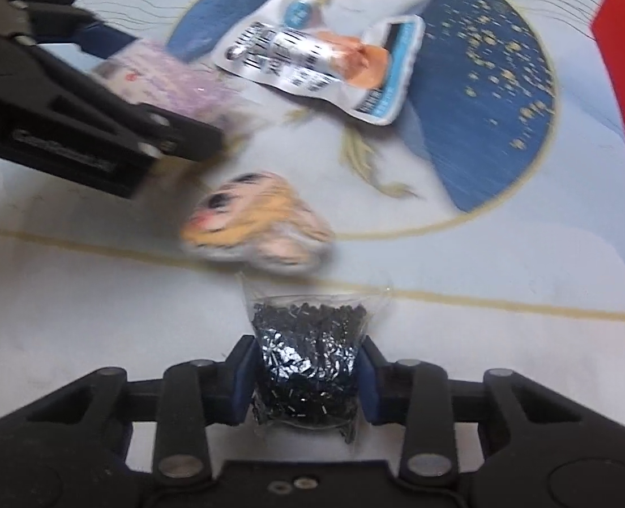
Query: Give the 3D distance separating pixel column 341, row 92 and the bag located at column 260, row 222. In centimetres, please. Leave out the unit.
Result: 8.4
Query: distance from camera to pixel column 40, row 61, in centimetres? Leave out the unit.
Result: 11.1
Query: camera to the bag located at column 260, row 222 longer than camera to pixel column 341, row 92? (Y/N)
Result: N
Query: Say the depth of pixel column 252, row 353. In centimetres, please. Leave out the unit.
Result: 12.2
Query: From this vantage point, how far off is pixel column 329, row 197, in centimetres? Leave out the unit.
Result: 19.2
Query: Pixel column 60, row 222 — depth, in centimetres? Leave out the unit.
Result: 19.9
